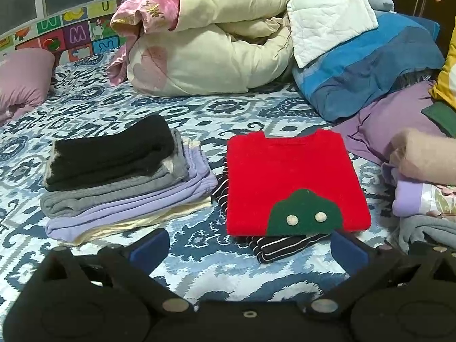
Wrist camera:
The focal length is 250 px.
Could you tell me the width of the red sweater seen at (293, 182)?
I'd put it at 7.5 inches.
